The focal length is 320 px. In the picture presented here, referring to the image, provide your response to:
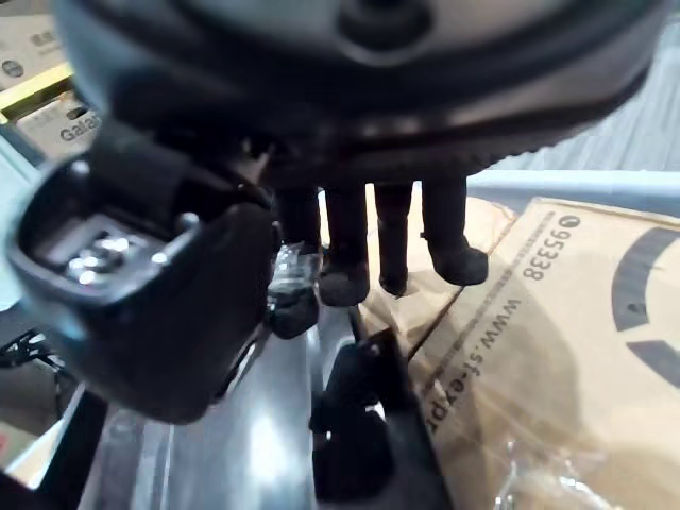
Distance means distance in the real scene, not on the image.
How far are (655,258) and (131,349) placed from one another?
0.484ft

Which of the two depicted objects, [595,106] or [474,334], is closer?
[595,106]

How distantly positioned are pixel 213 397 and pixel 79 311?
33mm

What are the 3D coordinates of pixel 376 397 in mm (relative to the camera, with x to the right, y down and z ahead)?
(7, 32, 76)

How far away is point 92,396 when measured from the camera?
69 mm

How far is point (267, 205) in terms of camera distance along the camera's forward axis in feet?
0.207

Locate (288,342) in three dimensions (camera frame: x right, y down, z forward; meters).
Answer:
(-0.024, 0.032, 0.130)

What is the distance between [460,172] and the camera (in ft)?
0.220

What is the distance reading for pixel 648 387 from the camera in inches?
3.40

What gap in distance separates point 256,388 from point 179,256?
0.097m

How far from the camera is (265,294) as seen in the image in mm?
72

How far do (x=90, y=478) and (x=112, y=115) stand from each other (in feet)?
0.242

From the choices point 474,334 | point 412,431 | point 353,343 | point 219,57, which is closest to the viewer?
point 219,57

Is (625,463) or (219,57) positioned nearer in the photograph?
(219,57)

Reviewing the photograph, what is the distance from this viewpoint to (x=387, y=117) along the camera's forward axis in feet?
0.165

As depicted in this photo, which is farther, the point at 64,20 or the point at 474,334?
the point at 474,334

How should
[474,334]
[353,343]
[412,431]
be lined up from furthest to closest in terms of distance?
[474,334] → [353,343] → [412,431]

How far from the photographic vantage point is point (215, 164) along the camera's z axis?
51mm

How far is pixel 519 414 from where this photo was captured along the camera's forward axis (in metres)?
0.095

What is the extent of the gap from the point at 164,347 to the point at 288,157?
3.8cm

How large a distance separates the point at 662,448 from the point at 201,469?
140 millimetres

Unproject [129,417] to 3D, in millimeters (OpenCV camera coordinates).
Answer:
(-66, 46, 96)

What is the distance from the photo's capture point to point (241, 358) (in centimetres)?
7.2
